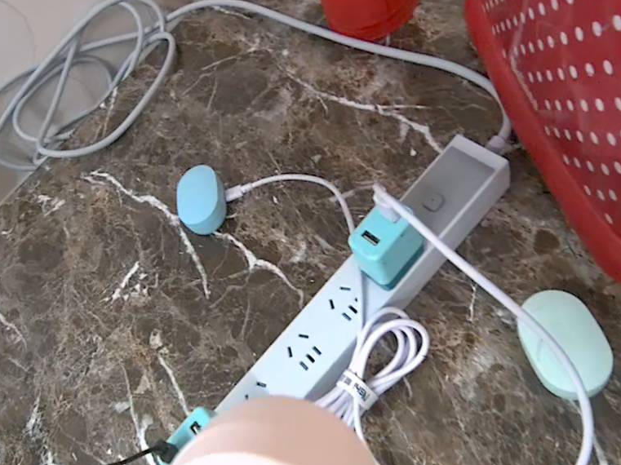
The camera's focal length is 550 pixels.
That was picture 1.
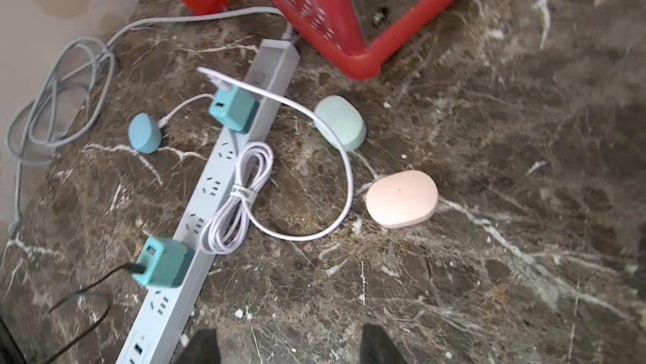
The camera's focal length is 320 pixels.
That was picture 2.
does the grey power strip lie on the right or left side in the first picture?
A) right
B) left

A

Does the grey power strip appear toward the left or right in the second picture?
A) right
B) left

B

